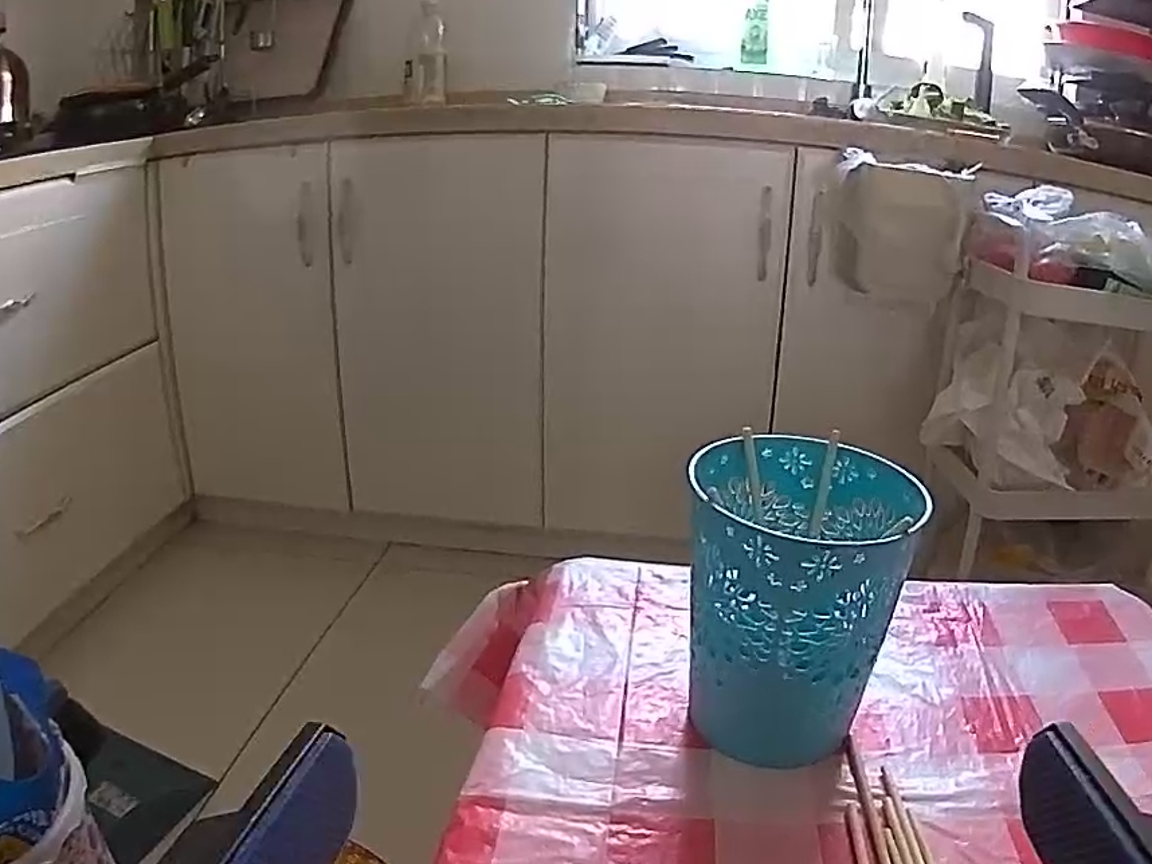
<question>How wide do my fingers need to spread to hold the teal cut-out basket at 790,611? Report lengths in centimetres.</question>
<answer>Looks like 10.6 centimetres.</answer>
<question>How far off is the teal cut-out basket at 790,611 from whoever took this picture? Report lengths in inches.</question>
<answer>Roughly 15.7 inches from the viewpoint.</answer>
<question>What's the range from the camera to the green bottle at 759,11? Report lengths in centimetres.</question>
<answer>151.1 centimetres or so.</answer>
